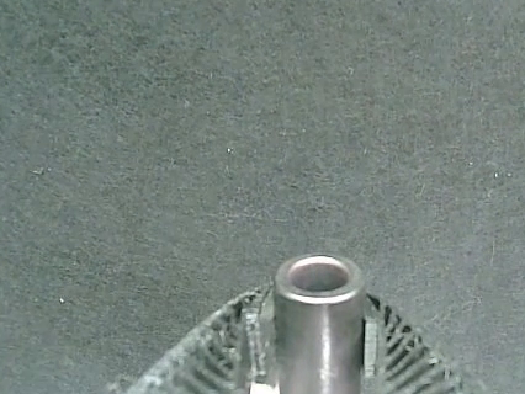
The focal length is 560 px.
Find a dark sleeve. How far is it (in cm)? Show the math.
Position in the image: (319, 337)
Edge pixels: (276, 344), (364, 344)
Apparent size = 364 − 276 = 88 px
True size ≈ 1.9 cm
Depth = focal length × true size ÷ apparent size = 560 × 1.9 ÷ 88 = 12.1 cm
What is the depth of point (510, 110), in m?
0.23
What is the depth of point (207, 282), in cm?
23.4
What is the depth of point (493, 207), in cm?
23.5
